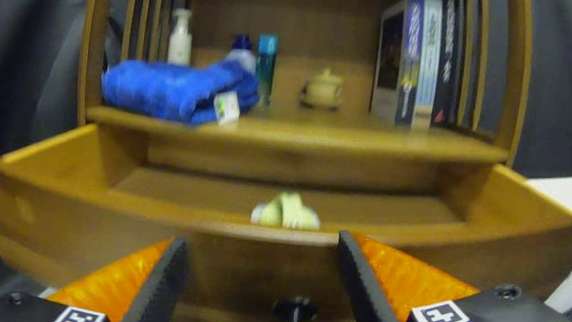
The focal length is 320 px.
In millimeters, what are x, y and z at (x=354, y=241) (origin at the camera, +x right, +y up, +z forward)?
(31, -42, 140)

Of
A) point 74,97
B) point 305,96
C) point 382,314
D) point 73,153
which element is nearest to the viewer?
point 382,314

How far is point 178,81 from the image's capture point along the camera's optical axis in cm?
32.6

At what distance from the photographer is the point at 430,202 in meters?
0.46

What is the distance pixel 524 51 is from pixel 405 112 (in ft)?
0.80

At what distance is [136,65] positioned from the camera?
36.5cm

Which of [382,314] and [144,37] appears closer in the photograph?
[382,314]

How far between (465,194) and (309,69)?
44.3 cm

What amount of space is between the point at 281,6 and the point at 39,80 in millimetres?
828

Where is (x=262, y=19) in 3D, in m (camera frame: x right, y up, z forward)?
(-0.050, 0.353, 0.633)

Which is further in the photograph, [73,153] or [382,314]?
[73,153]

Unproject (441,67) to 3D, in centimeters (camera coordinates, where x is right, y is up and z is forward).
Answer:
(27.0, 17.3, 48.2)

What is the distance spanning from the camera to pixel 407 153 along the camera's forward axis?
1.138 feet

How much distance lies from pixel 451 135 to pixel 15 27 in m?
1.15

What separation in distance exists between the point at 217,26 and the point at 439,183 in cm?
57.9

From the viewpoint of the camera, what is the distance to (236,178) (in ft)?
1.62

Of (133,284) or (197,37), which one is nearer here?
(133,284)

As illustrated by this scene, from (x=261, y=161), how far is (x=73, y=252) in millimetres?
341

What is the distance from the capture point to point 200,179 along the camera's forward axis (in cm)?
47.3

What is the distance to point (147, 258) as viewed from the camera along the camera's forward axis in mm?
122

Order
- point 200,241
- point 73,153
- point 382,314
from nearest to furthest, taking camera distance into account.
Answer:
point 382,314
point 200,241
point 73,153

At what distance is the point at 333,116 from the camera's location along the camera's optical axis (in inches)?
21.02

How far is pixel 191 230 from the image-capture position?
14.8 cm
